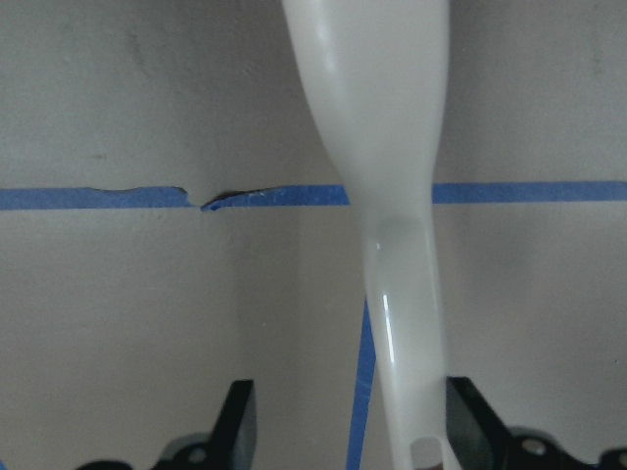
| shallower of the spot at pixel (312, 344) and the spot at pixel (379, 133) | the spot at pixel (379, 133) |
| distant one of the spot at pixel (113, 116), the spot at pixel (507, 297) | the spot at pixel (507, 297) |
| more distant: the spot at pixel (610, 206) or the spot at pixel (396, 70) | the spot at pixel (610, 206) |
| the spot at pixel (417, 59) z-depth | 0.11m |
